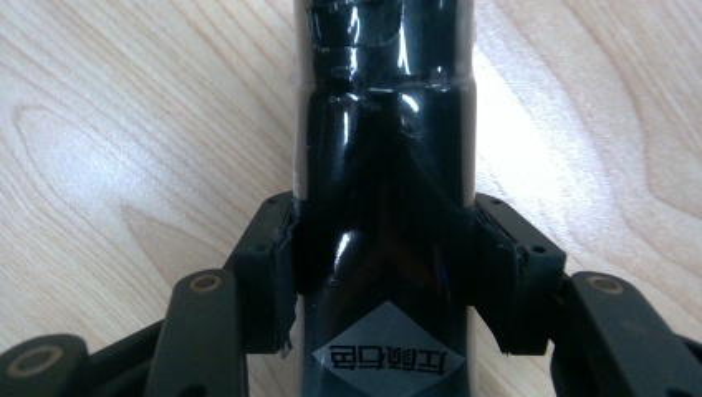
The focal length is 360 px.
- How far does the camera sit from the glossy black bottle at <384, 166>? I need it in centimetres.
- 7.3 centimetres.
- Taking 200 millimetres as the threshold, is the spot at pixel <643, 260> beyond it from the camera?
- No.
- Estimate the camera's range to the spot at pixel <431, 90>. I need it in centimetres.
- 7.2 centimetres.
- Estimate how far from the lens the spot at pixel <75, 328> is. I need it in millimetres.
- 122 millimetres.
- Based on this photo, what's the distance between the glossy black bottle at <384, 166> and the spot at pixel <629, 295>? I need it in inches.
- 2.0 inches.
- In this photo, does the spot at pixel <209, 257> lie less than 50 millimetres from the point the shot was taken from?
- No.
